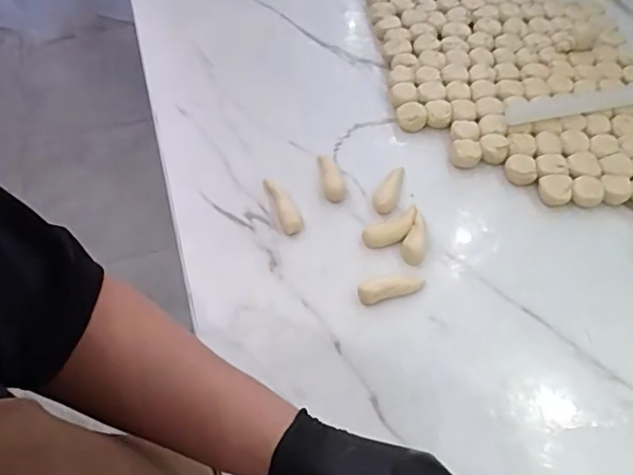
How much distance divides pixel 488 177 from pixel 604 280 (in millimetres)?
191

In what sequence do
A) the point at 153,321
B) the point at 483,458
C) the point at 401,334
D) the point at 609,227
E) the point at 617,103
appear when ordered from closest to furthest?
the point at 153,321, the point at 483,458, the point at 401,334, the point at 609,227, the point at 617,103

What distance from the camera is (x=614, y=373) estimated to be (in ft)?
1.921

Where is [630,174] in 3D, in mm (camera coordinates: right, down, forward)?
(411, -82, 707)

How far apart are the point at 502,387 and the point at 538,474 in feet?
0.289

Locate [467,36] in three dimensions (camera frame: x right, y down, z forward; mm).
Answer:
(244, -325, 871)

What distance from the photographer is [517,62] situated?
82.8 centimetres

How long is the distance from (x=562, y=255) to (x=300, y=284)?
32.4cm

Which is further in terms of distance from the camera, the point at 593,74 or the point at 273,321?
the point at 593,74

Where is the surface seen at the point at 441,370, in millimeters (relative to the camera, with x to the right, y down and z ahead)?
(135, 144, 585)

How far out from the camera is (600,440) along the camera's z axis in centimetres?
54.5

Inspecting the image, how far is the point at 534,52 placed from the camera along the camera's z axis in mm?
841

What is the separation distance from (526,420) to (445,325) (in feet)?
0.417

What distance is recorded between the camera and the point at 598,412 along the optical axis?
1.837 ft

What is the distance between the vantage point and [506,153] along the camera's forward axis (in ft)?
2.393

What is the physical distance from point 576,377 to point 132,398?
459 mm

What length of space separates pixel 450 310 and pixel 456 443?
146 millimetres

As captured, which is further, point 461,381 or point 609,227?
point 609,227

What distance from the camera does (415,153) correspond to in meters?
0.747

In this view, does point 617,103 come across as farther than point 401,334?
Yes

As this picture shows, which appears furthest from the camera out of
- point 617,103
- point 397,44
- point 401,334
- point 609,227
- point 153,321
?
point 397,44

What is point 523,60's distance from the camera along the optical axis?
2.729 feet

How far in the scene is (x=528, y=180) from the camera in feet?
2.340
